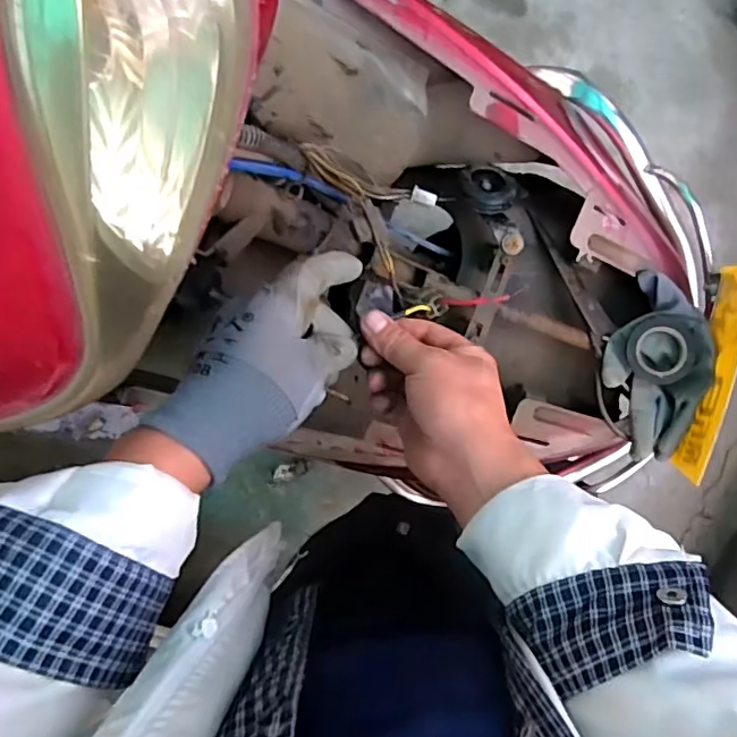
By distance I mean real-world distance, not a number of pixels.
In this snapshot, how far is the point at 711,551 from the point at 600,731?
983 millimetres

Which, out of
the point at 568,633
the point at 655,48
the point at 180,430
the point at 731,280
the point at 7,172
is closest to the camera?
the point at 7,172

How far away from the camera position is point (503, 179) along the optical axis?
565 millimetres

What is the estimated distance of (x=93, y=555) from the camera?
12.14 inches

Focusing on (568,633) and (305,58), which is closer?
(568,633)

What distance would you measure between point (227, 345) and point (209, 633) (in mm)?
149

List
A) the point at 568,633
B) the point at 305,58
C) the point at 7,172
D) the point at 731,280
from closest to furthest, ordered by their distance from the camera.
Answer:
the point at 7,172 < the point at 568,633 < the point at 305,58 < the point at 731,280

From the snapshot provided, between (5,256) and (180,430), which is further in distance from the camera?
(180,430)

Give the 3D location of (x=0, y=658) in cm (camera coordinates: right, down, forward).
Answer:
(-14.6, 11.9, 28.8)

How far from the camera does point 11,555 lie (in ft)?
0.982

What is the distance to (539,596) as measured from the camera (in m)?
0.307

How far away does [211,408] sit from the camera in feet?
1.177

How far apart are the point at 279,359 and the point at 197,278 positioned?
0.430ft

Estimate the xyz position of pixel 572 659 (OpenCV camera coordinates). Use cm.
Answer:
(9.6, 13.5, 28.2)

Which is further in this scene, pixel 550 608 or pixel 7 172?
pixel 550 608

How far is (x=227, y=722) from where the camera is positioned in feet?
0.952

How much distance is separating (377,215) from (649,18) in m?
0.824

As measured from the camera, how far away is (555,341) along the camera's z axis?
0.626m

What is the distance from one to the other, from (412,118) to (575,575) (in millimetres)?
392

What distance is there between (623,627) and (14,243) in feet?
0.913

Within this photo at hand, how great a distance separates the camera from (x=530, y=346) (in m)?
0.639

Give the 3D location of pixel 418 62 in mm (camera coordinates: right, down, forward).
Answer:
(48, -253, 535)

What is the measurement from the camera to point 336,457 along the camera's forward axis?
0.568 metres
